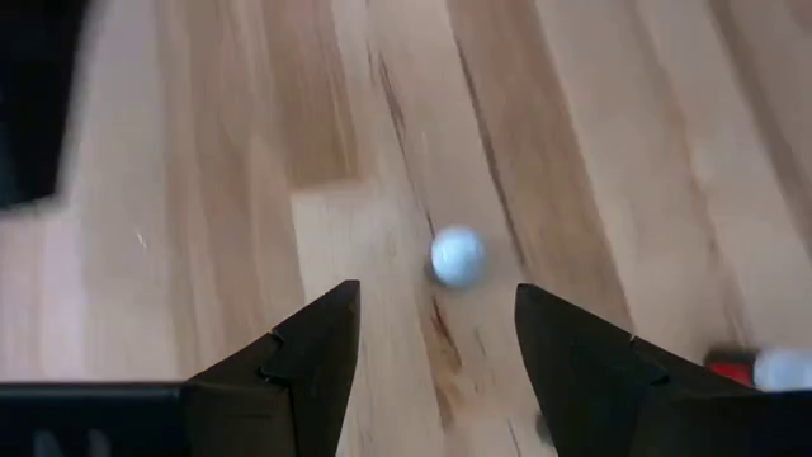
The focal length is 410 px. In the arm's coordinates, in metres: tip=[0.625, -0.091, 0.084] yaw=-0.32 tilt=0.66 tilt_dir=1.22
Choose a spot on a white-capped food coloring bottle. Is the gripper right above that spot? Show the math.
White-capped food coloring bottle: pixel (778, 370)
Going straight down, the gripper lands at: (431, 325)
Error right in the image ≈ 0.118 m
Error up in the image ≈ -0.018 m
Image right, in the arm's axes = (cos(yaw), sin(yaw)) = (cos(-0.32), sin(-0.32)) = (0.949, -0.315)
Image up, in the arm's axes = (-sin(yaw), cos(yaw)) = (0.315, 0.949)
Move = error right * image right + error up * image up = 0.118 * (0.949, -0.315) + (-0.018) * (0.315, 0.949) = (0.106, -0.054) m
Target = tip + move = (0.625, -0.091) + (0.106, -0.054) = (0.731, -0.145) m
Length of the move = sqrt(0.106^2 + (-0.054)^2) = 0.119 m
Lined up (within 0.02 m)? 0.119 >= 0.02, so no
